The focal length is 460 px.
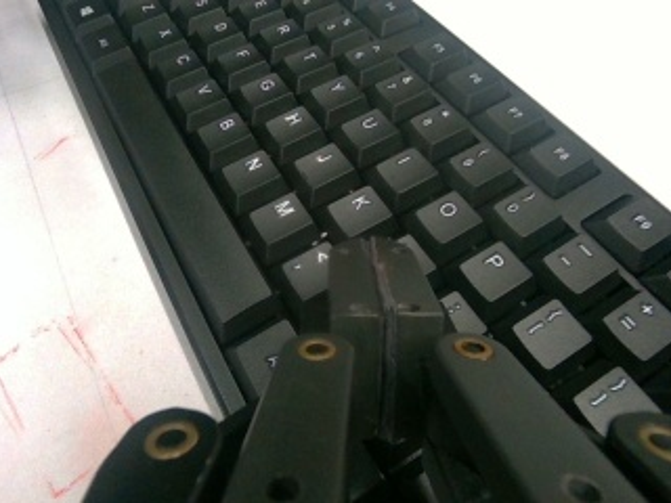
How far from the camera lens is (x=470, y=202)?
0.13 m

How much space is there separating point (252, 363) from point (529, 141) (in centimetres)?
10.2

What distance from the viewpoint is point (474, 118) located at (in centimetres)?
14.3

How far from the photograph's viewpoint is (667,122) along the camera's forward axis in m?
0.17

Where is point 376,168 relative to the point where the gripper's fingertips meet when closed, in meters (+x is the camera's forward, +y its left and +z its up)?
(0.018, -0.005, 0.030)

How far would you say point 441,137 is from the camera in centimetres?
13.6

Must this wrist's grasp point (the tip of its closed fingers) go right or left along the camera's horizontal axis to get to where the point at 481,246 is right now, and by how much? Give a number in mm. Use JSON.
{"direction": "right", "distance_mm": 32}

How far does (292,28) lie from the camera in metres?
0.17

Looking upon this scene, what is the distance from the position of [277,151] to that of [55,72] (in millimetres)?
118

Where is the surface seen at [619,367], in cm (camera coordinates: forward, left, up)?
(10.1, -6.2, -2.6)

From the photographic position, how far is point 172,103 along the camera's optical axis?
151 mm

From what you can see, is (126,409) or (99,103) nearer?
(126,409)

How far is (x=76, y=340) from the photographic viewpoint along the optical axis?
4.98 inches

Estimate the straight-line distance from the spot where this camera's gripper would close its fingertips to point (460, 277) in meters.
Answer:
0.03

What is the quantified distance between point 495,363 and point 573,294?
5.6cm

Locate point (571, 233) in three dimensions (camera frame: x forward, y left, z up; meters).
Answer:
(0.120, -0.062, 0.005)

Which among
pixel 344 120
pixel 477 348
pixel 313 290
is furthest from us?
pixel 344 120

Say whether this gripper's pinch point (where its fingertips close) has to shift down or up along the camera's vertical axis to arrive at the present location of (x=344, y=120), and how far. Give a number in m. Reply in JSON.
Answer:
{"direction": "up", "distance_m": 0.048}

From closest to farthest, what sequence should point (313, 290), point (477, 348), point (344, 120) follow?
point (477, 348), point (313, 290), point (344, 120)

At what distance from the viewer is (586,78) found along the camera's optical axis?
183 millimetres

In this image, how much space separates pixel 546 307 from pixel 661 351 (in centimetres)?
2.6

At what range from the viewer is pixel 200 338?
0.367 feet

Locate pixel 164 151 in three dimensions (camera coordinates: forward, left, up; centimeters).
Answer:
(13.9, 5.3, 3.1)

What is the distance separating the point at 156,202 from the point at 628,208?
0.13 m

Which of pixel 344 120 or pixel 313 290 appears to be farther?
pixel 344 120

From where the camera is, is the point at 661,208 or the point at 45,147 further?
the point at 45,147

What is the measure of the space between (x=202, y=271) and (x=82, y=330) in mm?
43
